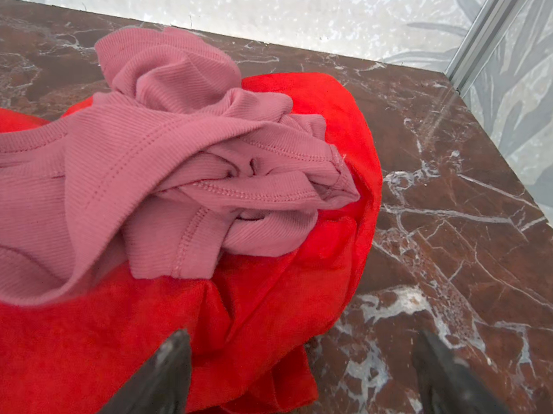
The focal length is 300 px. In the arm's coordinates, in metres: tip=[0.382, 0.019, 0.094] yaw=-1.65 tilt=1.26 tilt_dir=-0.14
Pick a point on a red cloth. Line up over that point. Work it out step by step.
Red cloth: at (21, 356)
Going straight down, the gripper lands at: (269, 391)
Gap right in the image ≈ -0.089 m
Gap up in the image ≈ 0.001 m
Image right, in the arm's axes = (cos(yaw), sin(yaw)) = (cos(-1.65), sin(-1.65)) = (-0.079, -0.997)
Image up, in the arm's axes = (-sin(yaw), cos(yaw)) = (0.997, -0.079)
Move = gap right × image right + gap up × image up = -0.089 × (-0.079, -0.997) + 0.001 × (0.997, -0.079) = (0.008, 0.089) m
Goal = tip + move = (0.382, 0.019) + (0.008, 0.089) = (0.390, 0.108) m
Distance to move = √(0.008² + 0.089²) = 0.089 m
Lined up before the move (within 0.02 m)? 0.089 ≥ 0.02, so no
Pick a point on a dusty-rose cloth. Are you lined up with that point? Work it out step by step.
Dusty-rose cloth: at (159, 162)
Going straight down, the gripper lands at: (269, 391)
Gap right in the image ≈ -0.058 m
Gap up in the image ≈ 0.064 m
Image right, in the arm's axes = (cos(yaw), sin(yaw)) = (cos(-1.65), sin(-1.65)) = (-0.079, -0.997)
Image up, in the arm's axes = (-sin(yaw), cos(yaw)) = (0.997, -0.079)
Move = gap right × image right + gap up × image up = -0.058 × (-0.079, -0.997) + 0.064 × (0.997, -0.079) = (0.068, 0.053) m
Goal = tip + move = (0.382, 0.019) + (0.068, 0.053) = (0.450, 0.072) m
Distance to move = √(0.068² + 0.053²) = 0.086 m
Lined up (within 0.02 m)? 0.086 ≥ 0.02, so no
